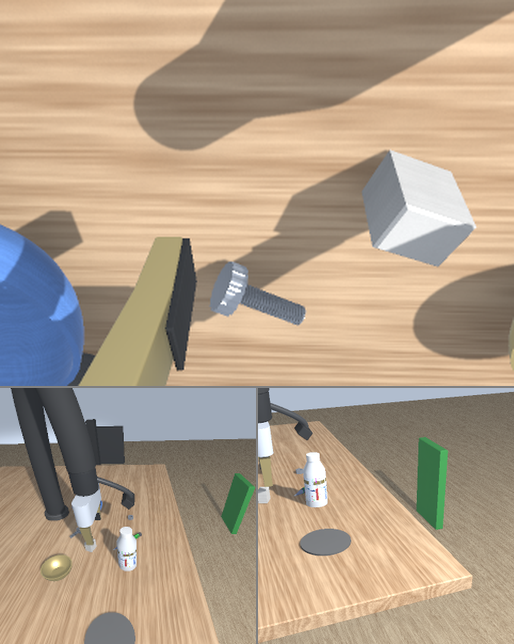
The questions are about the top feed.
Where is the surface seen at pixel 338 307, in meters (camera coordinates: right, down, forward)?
(0.042, 0.060, 0.228)

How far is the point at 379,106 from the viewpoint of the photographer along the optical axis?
0.153 m

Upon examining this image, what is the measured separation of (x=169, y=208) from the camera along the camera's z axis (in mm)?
189

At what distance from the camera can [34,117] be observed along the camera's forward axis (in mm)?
165

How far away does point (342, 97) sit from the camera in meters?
0.152

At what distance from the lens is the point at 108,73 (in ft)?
0.498

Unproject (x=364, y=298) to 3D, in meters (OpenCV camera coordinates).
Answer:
(0.055, 0.054, 0.222)

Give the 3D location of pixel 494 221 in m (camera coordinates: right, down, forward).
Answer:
(0.101, 0.012, 0.184)

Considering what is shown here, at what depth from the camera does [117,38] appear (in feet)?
0.472

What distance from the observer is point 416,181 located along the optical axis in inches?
5.99

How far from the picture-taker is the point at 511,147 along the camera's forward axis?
6.31 inches

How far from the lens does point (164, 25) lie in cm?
14.0
